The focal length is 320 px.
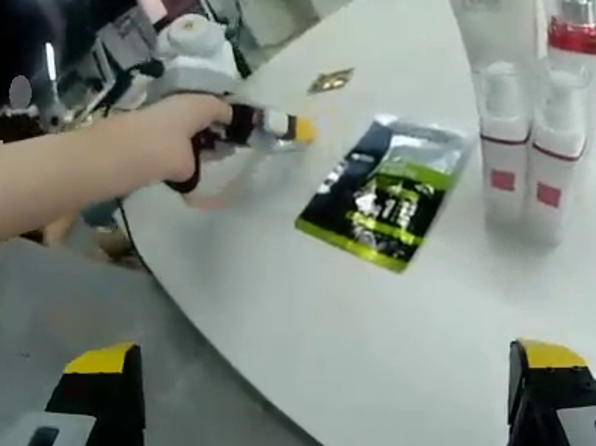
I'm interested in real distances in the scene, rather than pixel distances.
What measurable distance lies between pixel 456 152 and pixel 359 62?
11.55 inches

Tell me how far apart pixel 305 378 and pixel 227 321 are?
0.092m

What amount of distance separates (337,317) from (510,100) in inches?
6.90

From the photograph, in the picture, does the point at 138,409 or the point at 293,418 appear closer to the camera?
the point at 138,409

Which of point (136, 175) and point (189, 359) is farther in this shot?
point (189, 359)

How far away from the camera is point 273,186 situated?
13.80 inches

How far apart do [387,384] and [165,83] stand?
0.282m

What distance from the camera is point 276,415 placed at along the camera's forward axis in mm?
200

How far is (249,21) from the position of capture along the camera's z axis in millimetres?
2999

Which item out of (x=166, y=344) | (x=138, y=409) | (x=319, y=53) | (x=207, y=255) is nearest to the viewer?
(x=138, y=409)

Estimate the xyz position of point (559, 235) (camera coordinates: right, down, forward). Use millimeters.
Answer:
(166, 11, 154)

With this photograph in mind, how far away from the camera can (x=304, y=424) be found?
177 mm

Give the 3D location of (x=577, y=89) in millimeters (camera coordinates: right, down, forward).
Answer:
(121, -57, 90)

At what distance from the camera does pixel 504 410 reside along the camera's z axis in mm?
126

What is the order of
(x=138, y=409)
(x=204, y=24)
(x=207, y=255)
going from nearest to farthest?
(x=138, y=409) → (x=204, y=24) → (x=207, y=255)

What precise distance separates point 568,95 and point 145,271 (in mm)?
437

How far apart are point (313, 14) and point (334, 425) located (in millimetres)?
3675

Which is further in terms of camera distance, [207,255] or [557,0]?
[207,255]

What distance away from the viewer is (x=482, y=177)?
227 millimetres

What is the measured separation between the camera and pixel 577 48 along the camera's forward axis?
0.318 feet

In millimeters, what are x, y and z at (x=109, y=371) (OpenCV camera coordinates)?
(-62, 48, 82)

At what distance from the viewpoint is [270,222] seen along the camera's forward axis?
0.314m

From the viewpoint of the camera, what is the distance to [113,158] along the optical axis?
0.660 ft
